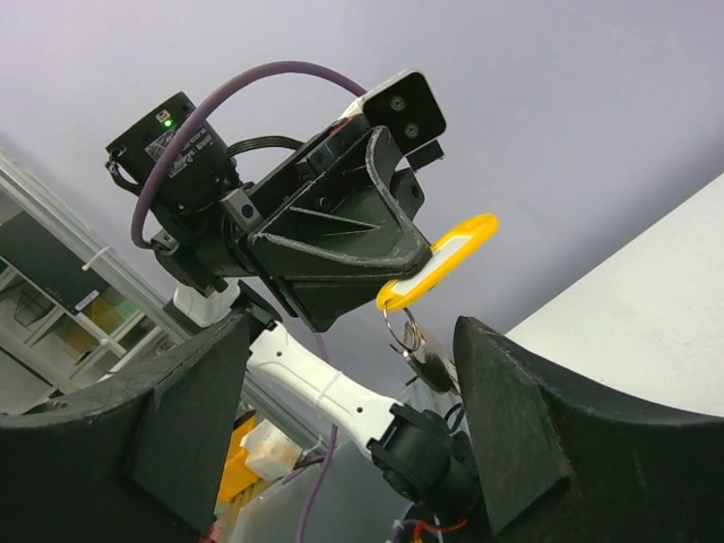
Can you tell how far the tag located at <460, 242> is from the camera? [inches]
Answer: Roughly 5.4 inches.
The tag located at <460, 242>, left or right of the fingertips, and how much? [inches]
Answer: Right: 1.3 inches.
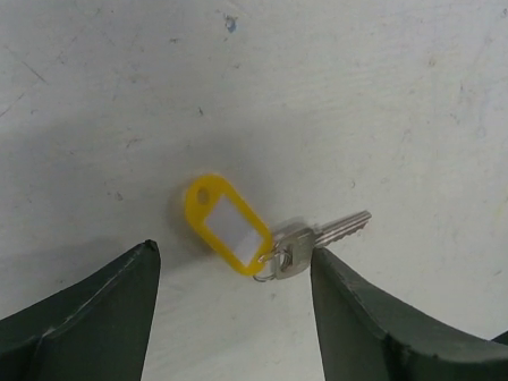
Can you tell how far the tag located at <220, 216> is from the camera? [inches]
Answer: Roughly 6.6 inches.
The thin silver key located at <296, 246>, left or right of the fingertips, and how much? [inches]
Answer: Right: 1.0 inches.
